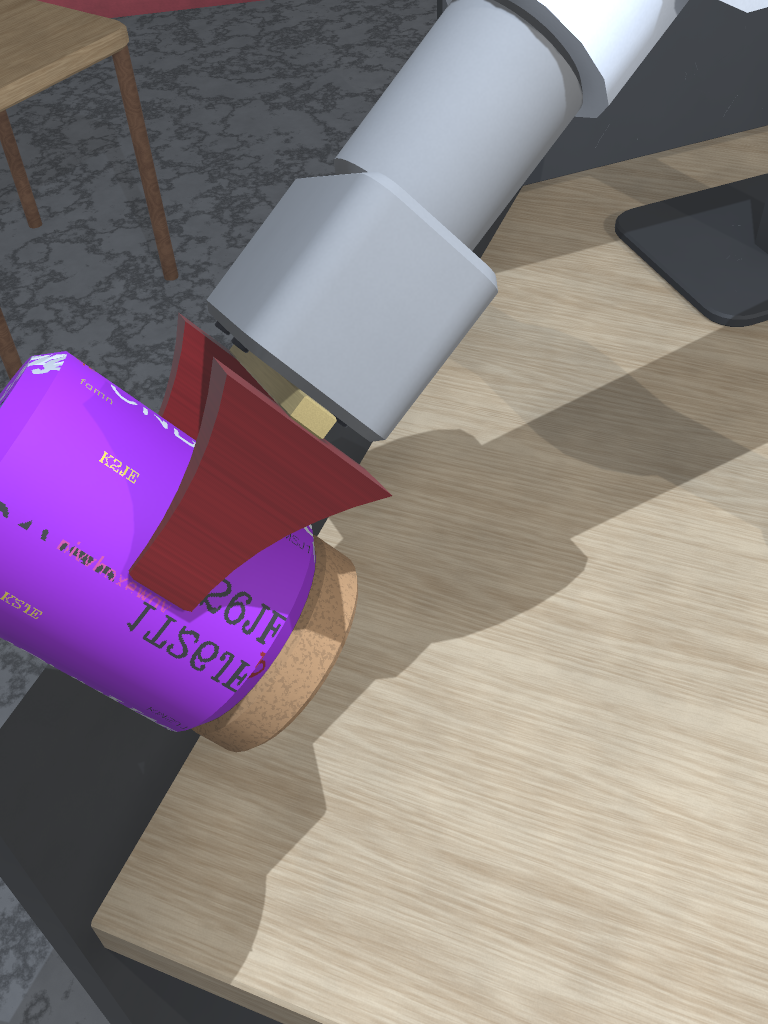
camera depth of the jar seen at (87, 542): 9 inches
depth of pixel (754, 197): 33 inches
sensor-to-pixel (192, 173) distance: 87 inches
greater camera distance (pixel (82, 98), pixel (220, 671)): pixel (82, 98)
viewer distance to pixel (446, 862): 18 inches
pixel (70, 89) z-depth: 100 inches
